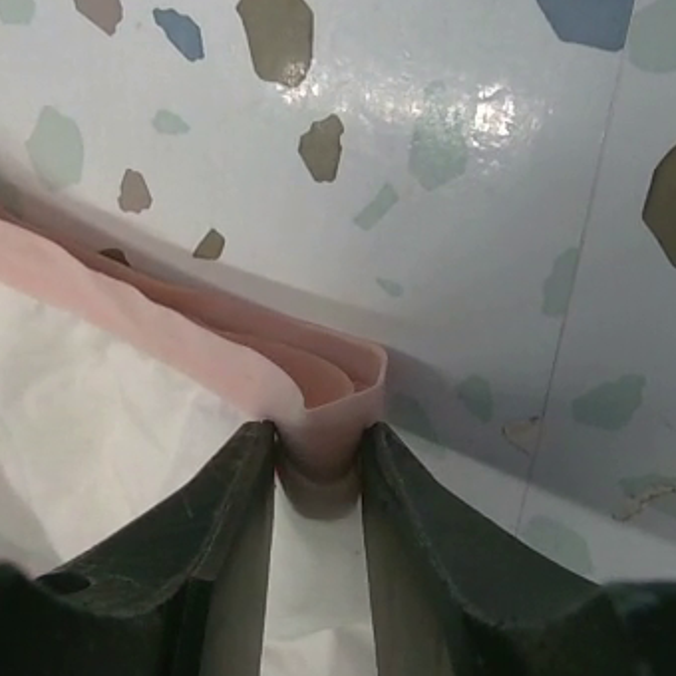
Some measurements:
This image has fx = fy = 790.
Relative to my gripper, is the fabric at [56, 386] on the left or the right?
left

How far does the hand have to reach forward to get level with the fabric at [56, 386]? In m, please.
0.031m

